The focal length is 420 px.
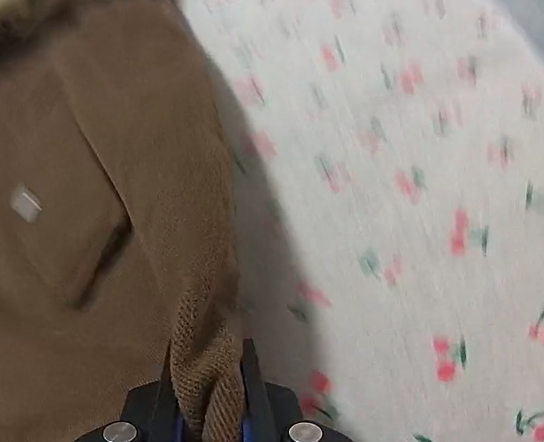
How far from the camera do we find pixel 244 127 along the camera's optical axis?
209 mm

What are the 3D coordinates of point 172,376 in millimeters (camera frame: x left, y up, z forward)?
(23, -37, 93)

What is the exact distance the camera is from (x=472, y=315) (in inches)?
5.63

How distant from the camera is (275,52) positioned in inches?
8.85

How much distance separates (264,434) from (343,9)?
0.727ft

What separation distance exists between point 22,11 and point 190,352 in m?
0.432

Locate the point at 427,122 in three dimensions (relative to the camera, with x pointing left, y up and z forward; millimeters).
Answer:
(-69, 43, 175)

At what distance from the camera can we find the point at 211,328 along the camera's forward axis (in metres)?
0.108

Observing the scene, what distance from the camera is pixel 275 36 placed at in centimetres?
23.0

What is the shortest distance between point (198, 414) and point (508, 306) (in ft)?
0.385

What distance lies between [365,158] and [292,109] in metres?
0.047

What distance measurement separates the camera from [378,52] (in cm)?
20.0

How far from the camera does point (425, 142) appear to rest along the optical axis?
17.2 centimetres

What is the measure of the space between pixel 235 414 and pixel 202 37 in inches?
9.25

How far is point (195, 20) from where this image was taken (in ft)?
0.870

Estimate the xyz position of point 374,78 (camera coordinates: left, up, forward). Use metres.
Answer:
(-0.051, 0.069, 0.194)

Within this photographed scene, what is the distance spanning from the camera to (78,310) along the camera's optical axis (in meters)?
0.167

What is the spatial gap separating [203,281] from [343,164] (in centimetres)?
9.0
